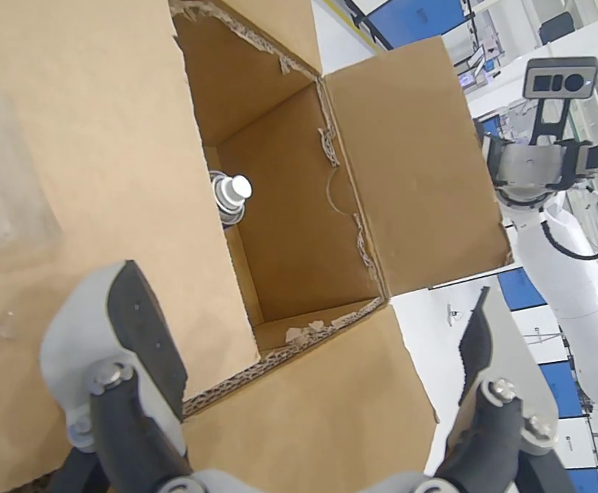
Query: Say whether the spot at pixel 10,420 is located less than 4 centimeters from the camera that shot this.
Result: Nope.
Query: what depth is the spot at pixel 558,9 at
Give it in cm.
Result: 459 centimeters.
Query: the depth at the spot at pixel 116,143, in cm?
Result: 15 centimeters.
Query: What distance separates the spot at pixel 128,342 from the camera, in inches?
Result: 4 inches.
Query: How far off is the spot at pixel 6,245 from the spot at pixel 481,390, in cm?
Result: 14 centimeters.
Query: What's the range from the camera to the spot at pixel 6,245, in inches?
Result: 4 inches.
